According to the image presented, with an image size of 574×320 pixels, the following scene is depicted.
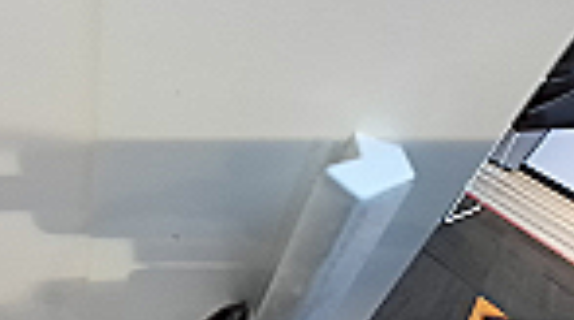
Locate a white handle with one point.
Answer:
(369, 169)

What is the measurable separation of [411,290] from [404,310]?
0.475 ft

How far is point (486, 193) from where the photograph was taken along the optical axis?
2.77 metres

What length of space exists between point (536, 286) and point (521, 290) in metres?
0.15

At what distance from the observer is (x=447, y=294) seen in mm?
1620

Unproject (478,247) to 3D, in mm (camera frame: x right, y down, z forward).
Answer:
(1152, 529, 2040)

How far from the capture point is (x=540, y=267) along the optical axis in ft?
6.70

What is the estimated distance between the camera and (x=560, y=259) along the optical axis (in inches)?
86.36

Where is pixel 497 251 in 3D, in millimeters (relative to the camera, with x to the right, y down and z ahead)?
(1284, 559, 2056)

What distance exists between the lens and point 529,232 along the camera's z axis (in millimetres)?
2384

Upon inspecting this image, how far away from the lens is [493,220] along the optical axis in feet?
7.84

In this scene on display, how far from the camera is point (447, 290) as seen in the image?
1648mm

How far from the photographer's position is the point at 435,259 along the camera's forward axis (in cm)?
183.2
